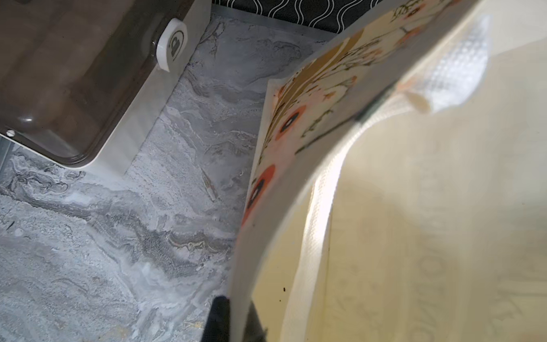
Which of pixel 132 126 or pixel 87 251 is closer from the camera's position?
pixel 132 126

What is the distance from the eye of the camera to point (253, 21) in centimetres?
48.8

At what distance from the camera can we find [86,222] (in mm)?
347

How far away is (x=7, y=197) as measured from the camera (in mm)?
327

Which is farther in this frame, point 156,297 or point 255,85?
point 255,85

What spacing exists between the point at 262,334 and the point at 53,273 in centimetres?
39.2

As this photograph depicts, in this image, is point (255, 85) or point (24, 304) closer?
point (24, 304)

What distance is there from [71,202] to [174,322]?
21.2 cm

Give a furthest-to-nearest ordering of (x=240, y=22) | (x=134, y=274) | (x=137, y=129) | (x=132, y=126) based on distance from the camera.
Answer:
(x=240, y=22), (x=134, y=274), (x=137, y=129), (x=132, y=126)

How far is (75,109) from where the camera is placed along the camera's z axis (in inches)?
8.00

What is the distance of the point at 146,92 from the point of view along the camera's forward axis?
295 millimetres

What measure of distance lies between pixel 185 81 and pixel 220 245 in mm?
252

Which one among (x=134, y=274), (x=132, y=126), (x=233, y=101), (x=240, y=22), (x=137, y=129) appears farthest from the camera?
(x=240, y=22)

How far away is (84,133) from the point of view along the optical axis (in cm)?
22.2

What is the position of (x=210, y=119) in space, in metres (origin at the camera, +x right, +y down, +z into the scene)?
(-0.106, -0.079, 0.425)

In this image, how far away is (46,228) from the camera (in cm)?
33.2

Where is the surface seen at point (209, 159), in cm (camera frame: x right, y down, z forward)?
(-10.2, -1.8, 41.2)

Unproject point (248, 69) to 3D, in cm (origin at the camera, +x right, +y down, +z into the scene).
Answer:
(-4.7, -16.5, 46.3)

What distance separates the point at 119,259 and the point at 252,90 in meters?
0.32

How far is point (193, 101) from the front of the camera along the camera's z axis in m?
0.42

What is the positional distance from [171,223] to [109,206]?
0.09 m

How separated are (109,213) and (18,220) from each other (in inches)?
4.64

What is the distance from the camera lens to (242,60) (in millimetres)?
464
